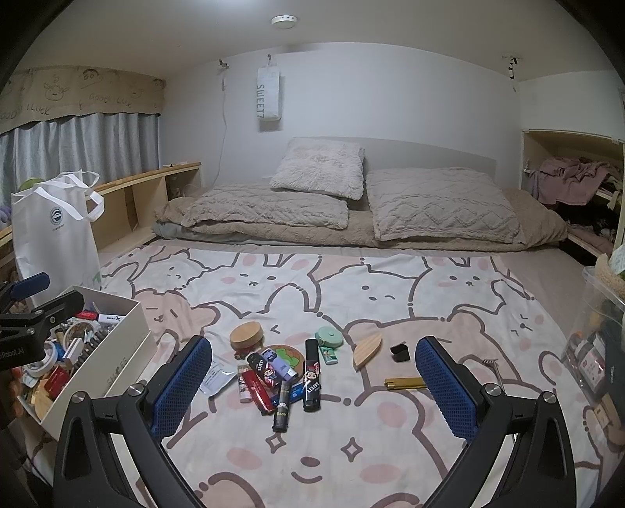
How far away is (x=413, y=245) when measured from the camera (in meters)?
0.819

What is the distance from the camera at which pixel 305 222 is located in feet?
2.853

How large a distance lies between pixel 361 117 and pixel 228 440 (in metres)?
1.306

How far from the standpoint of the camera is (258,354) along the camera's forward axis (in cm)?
38.4

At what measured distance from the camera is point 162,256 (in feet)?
2.462

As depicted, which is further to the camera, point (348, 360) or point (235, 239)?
point (235, 239)

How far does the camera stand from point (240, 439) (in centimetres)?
25.2

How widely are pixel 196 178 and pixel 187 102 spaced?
497 millimetres

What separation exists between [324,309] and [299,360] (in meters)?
0.159

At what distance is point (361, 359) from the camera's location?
37.5 centimetres

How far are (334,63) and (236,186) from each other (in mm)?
817

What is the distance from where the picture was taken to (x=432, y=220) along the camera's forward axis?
80.6cm

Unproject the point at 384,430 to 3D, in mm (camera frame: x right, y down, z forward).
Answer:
(94, 217, 262)

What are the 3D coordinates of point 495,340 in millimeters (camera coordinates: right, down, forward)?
(372, 147, 377)

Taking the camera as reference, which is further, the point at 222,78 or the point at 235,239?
the point at 222,78

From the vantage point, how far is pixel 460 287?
0.570 meters

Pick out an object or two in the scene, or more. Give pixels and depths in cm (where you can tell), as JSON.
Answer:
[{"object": "gold lighter", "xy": [404, 383], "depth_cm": 32.9}, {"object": "clear plastic bin", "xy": [598, 352]}, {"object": "green tape measure", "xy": [329, 337], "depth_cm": 42.3}, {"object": "round wooden lid", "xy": [245, 336], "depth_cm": 41.6}, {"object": "black clip", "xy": [399, 352], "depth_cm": 37.6}]
